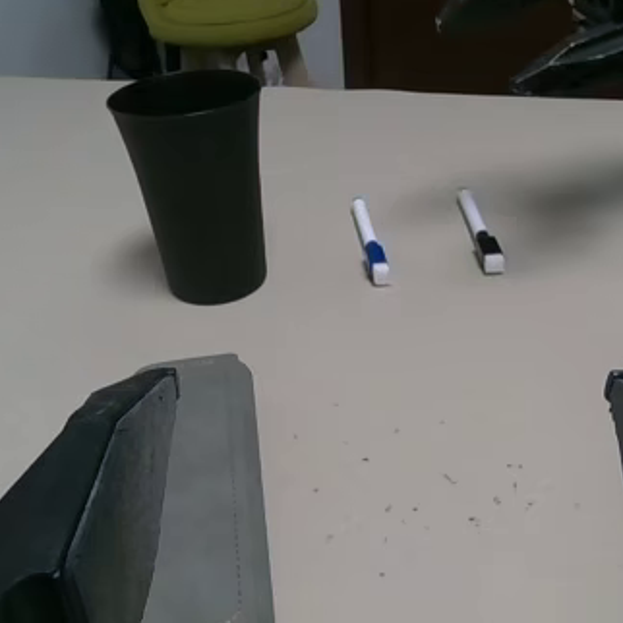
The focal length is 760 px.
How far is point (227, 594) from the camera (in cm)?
24.6
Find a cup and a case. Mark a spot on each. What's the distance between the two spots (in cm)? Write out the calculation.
Cup: pixel (190, 186), depth ≈ 38.9 cm
Case: pixel (202, 502), depth ≈ 27.9 cm
Gap across the image ≈ 14.2 cm
Depth gap = 38.9 - 27.9 = 11.0 cm
Distance = sqrt(gap across the image^2 + depth gap^2) = sqrt(14.2^2 + 11.0^2) = 18.0 cm
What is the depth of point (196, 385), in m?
0.334
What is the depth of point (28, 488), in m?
0.088
